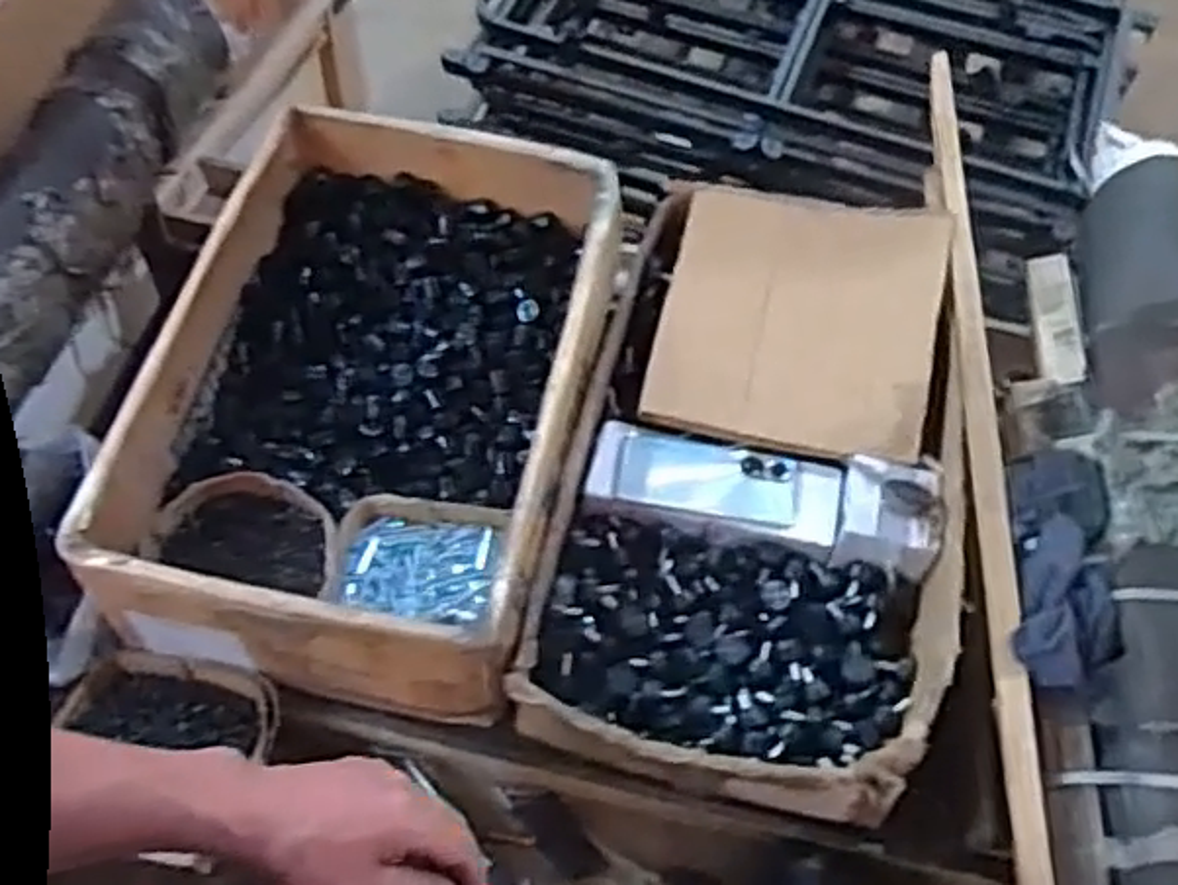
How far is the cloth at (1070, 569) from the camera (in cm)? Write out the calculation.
Edge pixels: (1058, 447), (1068, 690)
Physical size ≈ 19.1 cm
Size in pixels = √((1068 - 1058)² + (690 - 447)²) = 243 px
Focal length ≈ 1120 px
Distance from the camera = focal length · physical size / size in pixels = 1120 · 19.1 / 243 = 88.0 cm
